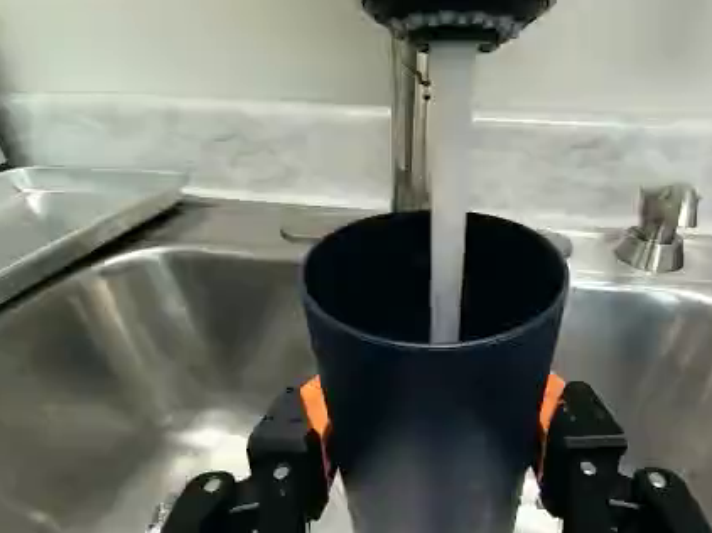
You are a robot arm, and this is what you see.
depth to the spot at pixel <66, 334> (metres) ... 0.350
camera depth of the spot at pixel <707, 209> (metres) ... 0.333
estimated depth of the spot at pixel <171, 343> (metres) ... 0.410
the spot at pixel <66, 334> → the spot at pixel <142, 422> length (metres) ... 0.117
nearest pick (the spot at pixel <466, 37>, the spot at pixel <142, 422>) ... spot at pixel <466, 37>
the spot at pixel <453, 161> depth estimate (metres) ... 0.113
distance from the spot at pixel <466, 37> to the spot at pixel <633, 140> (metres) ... 0.329
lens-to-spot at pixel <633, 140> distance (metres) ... 0.336
